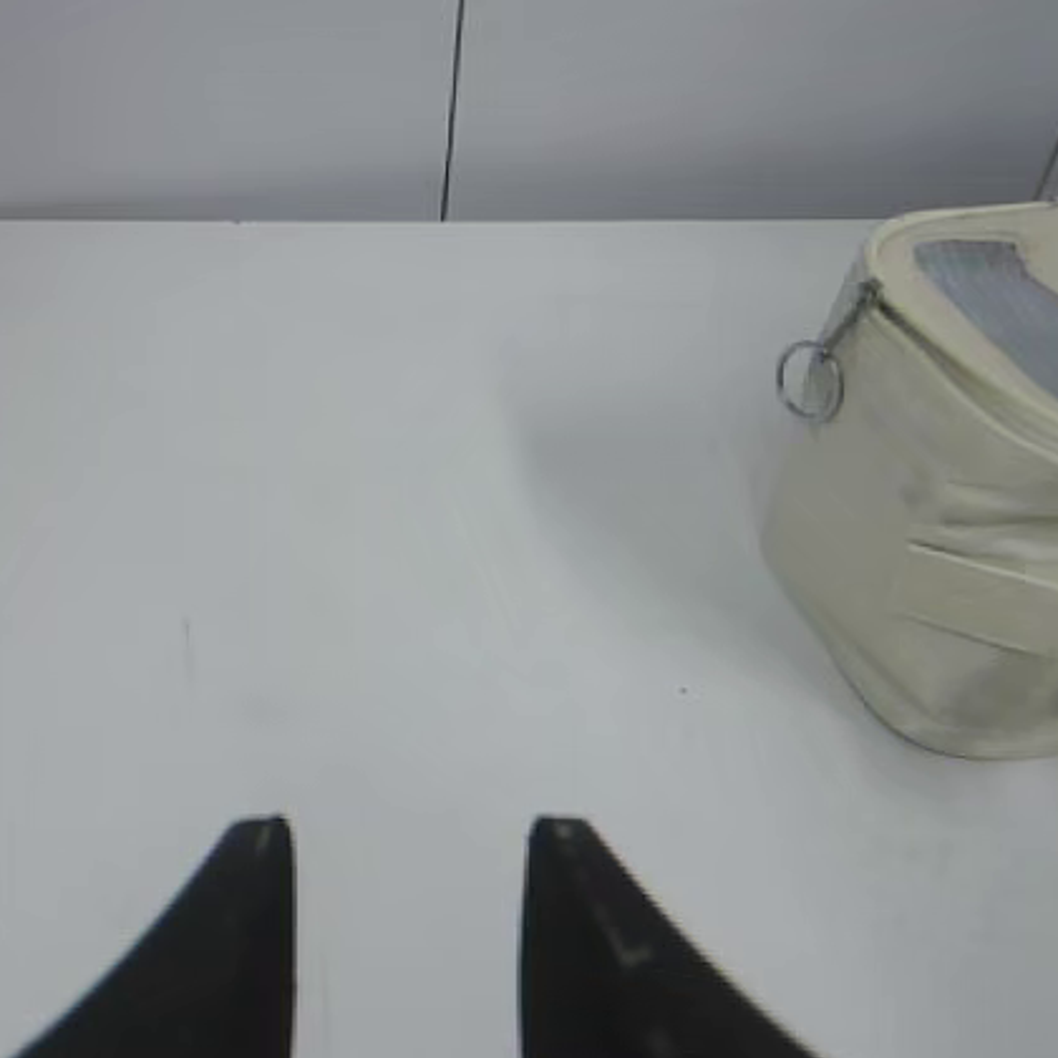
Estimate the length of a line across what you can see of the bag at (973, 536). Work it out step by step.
Actual size: about 19.5 cm
Edges: (973, 210), (973, 759)
Size in pixels = 759 - 210 = 549 px
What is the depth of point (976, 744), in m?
0.44
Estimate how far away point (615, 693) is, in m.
0.46
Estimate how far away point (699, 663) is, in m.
0.47
